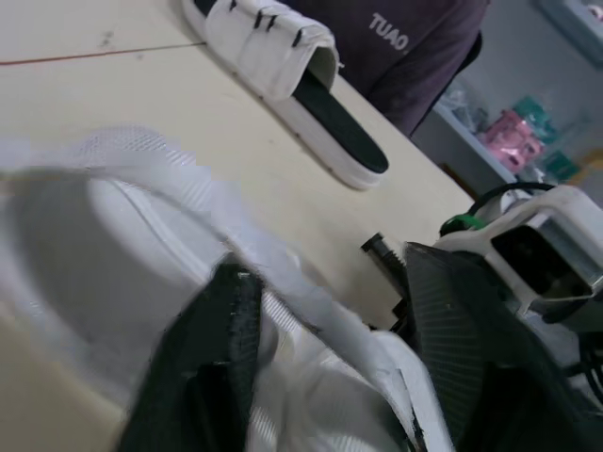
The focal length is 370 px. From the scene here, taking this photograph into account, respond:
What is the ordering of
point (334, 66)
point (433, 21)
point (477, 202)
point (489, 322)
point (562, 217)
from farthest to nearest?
1. point (433, 21)
2. point (334, 66)
3. point (477, 202)
4. point (562, 217)
5. point (489, 322)

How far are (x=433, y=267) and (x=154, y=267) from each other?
0.078 metres

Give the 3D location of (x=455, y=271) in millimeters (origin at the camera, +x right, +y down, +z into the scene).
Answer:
(32, 10, 77)

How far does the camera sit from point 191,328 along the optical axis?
67 mm

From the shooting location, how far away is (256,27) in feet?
1.072

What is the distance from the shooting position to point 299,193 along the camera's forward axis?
300 millimetres

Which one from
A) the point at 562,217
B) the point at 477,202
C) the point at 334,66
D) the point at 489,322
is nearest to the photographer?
the point at 489,322

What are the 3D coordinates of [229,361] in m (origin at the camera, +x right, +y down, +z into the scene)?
(-0.012, 0.022, 0.061)

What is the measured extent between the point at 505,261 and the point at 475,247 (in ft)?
0.064

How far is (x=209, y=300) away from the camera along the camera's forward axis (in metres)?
0.073

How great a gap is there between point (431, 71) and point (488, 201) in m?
0.467

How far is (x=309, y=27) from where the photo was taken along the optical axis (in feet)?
1.082

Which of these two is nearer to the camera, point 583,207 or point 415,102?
point 583,207

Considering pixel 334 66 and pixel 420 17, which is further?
pixel 420 17

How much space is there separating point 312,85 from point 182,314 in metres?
0.356

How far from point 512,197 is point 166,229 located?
0.788 feet

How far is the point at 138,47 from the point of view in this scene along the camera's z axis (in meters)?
0.292

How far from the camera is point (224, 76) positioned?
1.135 ft

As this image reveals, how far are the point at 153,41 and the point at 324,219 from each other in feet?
0.682

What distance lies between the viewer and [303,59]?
0.327 m

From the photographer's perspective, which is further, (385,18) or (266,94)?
(385,18)

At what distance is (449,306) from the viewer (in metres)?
0.075

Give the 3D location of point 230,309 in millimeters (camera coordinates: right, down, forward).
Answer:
(-14, 16, 71)
